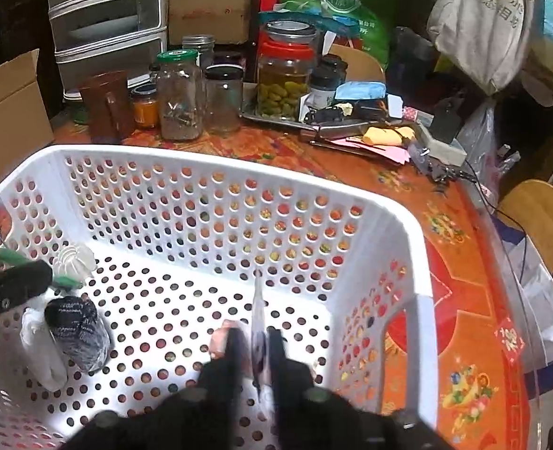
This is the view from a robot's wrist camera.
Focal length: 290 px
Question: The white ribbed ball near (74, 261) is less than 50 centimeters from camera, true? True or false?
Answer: True

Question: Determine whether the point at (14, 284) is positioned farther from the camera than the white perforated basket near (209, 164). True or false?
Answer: False

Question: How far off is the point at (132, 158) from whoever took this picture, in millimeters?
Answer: 192 millimeters

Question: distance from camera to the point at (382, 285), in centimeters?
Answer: 16.9 centimeters

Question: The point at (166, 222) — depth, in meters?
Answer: 0.228 meters

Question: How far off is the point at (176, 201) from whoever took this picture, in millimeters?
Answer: 212 millimeters

